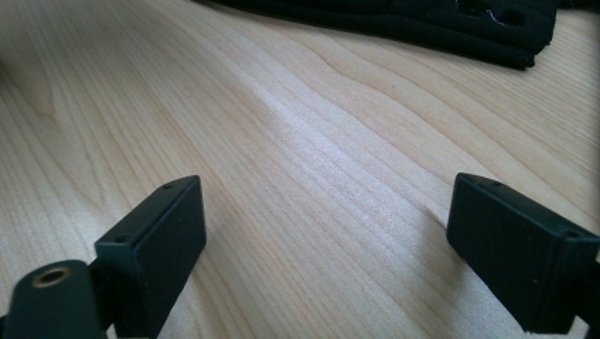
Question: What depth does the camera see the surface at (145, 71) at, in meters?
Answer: Close to 0.139 m.

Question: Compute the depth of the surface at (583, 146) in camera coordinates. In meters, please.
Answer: Roughly 0.119 m.

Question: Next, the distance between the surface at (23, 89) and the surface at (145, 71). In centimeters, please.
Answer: That's roughly 5.1 cm.

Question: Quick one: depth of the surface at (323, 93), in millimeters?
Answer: The depth is 132 mm.

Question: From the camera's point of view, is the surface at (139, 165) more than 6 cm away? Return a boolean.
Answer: True

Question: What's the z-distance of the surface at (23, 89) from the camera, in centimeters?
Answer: 13.3 cm, roughly.

